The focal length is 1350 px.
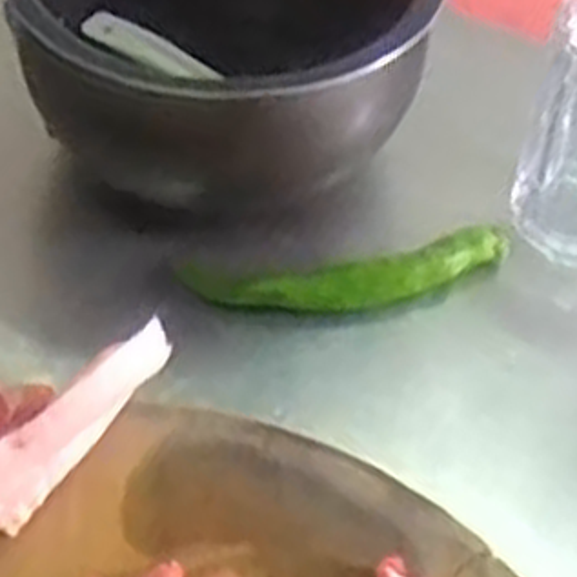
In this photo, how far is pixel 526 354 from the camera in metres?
0.711

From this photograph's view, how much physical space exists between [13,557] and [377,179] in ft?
1.077

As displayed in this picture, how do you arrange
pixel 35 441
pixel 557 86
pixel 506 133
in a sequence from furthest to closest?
pixel 506 133
pixel 557 86
pixel 35 441

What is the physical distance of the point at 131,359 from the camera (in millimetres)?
562

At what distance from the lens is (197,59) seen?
75.9 cm

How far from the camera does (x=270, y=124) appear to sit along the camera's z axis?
68.2cm

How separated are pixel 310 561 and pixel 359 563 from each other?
0.065 ft

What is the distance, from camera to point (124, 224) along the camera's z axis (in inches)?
28.45

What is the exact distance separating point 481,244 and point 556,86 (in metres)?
0.093

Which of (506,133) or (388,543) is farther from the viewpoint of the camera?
(506,133)

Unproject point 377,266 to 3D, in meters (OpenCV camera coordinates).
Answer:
(0.045, -0.011, 0.691)

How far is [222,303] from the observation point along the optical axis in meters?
0.694

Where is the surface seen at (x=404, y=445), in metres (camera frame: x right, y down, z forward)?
(0.107, 0.144, 1.275)

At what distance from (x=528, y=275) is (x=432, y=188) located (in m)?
0.087

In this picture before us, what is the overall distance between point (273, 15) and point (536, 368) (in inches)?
9.93

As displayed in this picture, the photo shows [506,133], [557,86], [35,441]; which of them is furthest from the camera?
[506,133]

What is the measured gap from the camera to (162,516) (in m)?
0.572

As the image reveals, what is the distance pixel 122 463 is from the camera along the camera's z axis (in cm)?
57.9

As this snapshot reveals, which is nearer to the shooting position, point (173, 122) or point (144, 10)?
point (173, 122)

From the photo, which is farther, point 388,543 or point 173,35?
point 173,35

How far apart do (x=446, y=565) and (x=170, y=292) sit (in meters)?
0.208

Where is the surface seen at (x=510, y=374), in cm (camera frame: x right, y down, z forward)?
(11.5, 4.4, 72.0)

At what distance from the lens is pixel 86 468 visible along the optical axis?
57.5cm
